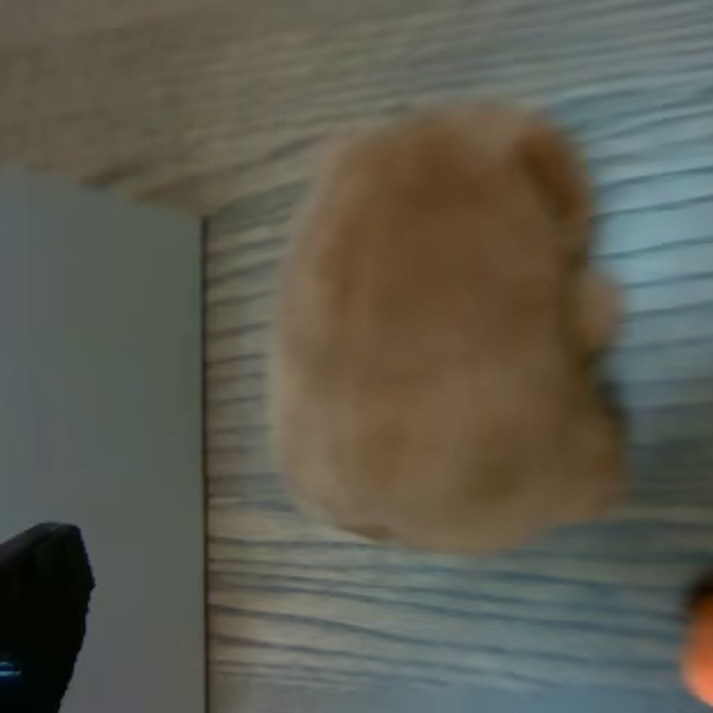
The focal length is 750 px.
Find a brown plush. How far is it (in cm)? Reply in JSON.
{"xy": [443, 422], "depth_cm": 14.6}
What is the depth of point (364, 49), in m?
0.244
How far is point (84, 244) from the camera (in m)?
0.196
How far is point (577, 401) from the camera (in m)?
0.163
